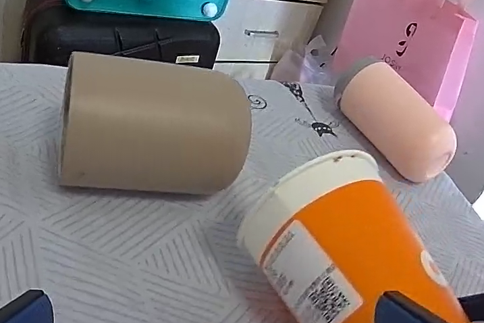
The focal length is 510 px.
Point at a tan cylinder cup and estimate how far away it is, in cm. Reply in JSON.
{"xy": [149, 132], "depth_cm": 26.8}
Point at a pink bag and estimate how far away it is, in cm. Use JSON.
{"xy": [406, 44], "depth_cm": 96.1}
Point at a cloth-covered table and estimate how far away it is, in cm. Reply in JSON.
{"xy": [102, 247], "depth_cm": 27.0}
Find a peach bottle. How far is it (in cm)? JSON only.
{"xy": [399, 126], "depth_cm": 40.0}
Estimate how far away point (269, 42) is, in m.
1.285
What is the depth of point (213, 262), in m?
0.287
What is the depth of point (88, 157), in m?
0.263
